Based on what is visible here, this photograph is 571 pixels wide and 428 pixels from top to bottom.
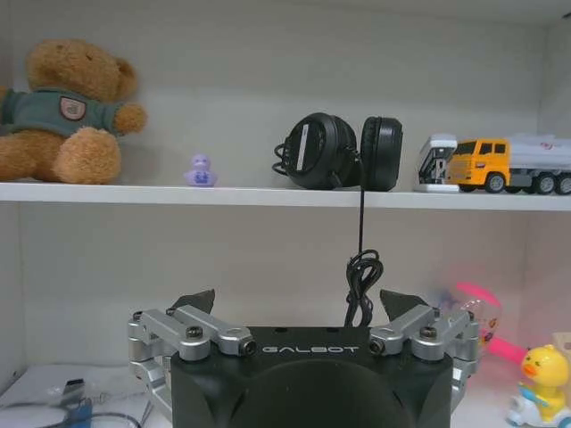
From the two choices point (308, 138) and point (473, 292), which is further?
point (473, 292)

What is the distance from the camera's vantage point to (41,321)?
0.600 meters

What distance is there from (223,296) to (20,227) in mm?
359

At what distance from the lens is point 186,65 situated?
1.931ft

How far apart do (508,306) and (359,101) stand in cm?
52.5

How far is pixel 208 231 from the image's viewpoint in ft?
2.036

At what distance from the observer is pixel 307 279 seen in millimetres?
655

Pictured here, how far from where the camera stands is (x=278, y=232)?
638mm

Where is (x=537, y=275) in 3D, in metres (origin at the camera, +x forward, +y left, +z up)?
(0.690, -0.509, -0.115)

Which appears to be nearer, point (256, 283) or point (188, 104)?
point (188, 104)

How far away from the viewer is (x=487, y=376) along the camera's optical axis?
64.9 cm

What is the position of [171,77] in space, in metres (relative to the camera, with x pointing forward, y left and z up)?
(0.588, 0.185, 0.237)

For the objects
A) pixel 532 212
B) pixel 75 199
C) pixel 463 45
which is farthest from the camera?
pixel 532 212

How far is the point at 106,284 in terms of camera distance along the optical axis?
0.608 m

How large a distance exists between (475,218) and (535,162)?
0.164 meters

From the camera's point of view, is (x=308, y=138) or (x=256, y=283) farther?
(x=256, y=283)

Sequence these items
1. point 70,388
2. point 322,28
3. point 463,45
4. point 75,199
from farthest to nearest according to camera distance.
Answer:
point 463,45, point 322,28, point 70,388, point 75,199

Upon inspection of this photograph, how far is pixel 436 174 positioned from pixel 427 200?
9.7 cm

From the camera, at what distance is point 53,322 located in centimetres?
60.3

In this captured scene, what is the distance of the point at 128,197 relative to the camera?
0.374m

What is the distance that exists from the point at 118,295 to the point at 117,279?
0.095 feet

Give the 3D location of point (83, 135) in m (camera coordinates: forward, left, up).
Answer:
(0.400, 0.228, 0.094)

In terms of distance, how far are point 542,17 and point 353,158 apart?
0.538m
